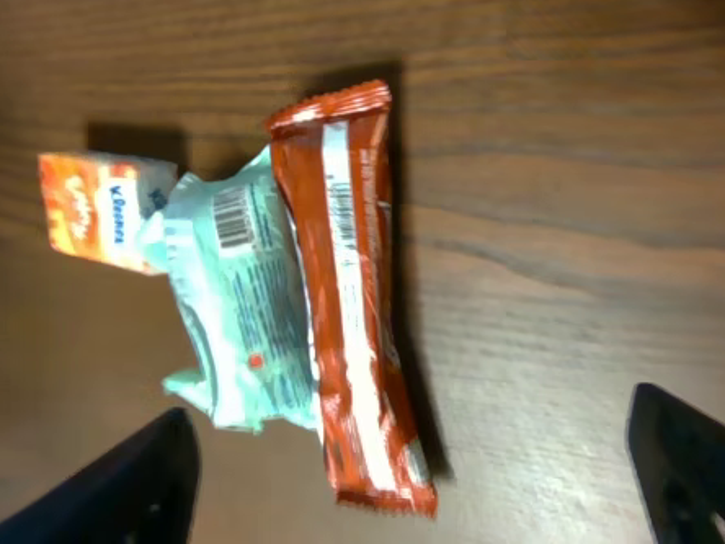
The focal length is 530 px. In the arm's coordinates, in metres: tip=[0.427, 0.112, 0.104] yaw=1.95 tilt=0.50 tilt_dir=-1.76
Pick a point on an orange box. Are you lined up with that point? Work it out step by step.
Orange box: at (105, 190)
Where the gripper would land: (527, 295)
Error right in the image ≈ -0.183 m
Error up in the image ≈ 0.035 m
Image right, in the arm's axes = (cos(yaw), sin(yaw)) = (cos(1.95), sin(1.95)) = (-0.370, 0.929)
Image up, in the arm's axes = (-sin(yaw), cos(yaw)) = (-0.929, -0.370)
Move = error right × image right + error up × image up = -0.183 × (-0.370, 0.929) + 0.035 × (-0.929, -0.370) = (0.035, -0.183) m
New position = tip + move = (0.427, 0.112) + (0.035, -0.183) = (0.462, -0.071) m
Length of the move = √(0.035² + (-0.183)²) = 0.186 m
Lined up (within 0.02 m)? 0.186 ≥ 0.02, so no
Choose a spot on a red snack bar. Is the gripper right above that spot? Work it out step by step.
Red snack bar: at (330, 129)
Where the gripper would land: (527, 295)
Error right in the image ≈ -0.070 m
Error up in the image ≈ 0.060 m
Image right, in the arm's axes = (cos(yaw), sin(yaw)) = (cos(1.95), sin(1.95)) = (-0.370, 0.929)
Image up, in the arm's axes = (-sin(yaw), cos(yaw)) = (-0.929, -0.370)
Move = error right × image right + error up × image up = -0.070 × (-0.370, 0.929) + 0.060 × (-0.929, -0.370) = (-0.030, -0.087) m
New position = tip + move = (0.427, 0.112) + (-0.030, -0.087) = (0.397, 0.025) m
Length of the move = √((-0.030)² + (-0.087)²) = 0.092 m
Lined up (within 0.02 m)? 0.092 ≥ 0.02, so no
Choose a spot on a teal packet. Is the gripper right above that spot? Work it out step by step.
Teal packet: at (217, 234)
Where the gripper would land: (527, 295)
Error right in the image ≈ -0.113 m
Error up in the image ≈ 0.020 m
Image right, in the arm's axes = (cos(yaw), sin(yaw)) = (cos(1.95), sin(1.95)) = (-0.370, 0.929)
Image up, in the arm's axes = (-sin(yaw), cos(yaw)) = (-0.929, -0.370)
Move = error right × image right + error up × image up = -0.113 × (-0.370, 0.929) + 0.020 × (-0.929, -0.370) = (0.023, -0.112) m
New position = tip + move = (0.427, 0.112) + (0.023, -0.112) = (0.450, 0.000) m
Length of the move = √(0.023² + (-0.112)²) = 0.114 m
Lined up (within 0.02 m)? 0.114 ≥ 0.02, so no
